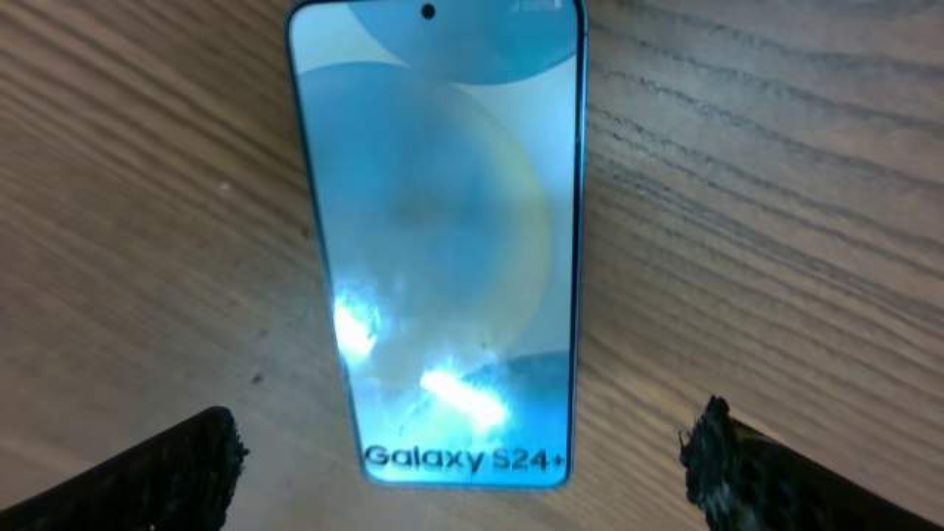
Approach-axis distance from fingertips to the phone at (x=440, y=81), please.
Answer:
58 millimeters
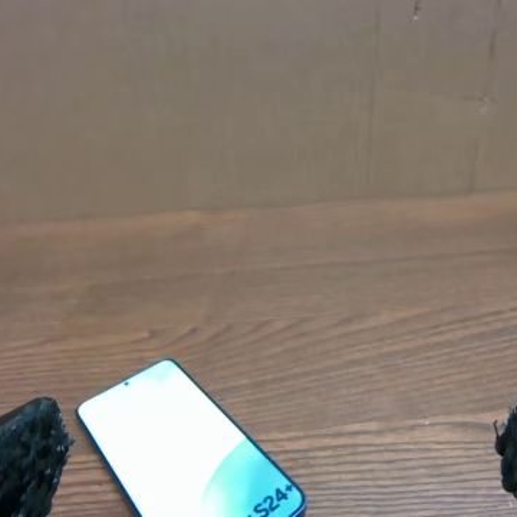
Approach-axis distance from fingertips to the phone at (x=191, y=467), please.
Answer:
118 millimeters
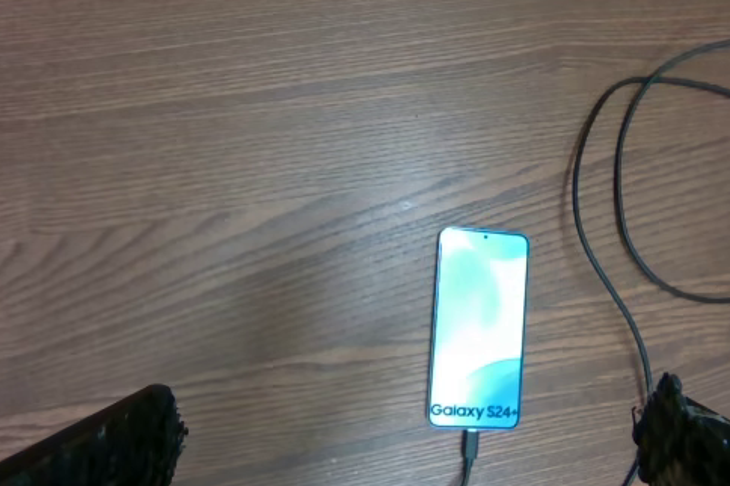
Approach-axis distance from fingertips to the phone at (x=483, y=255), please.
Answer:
282 millimeters
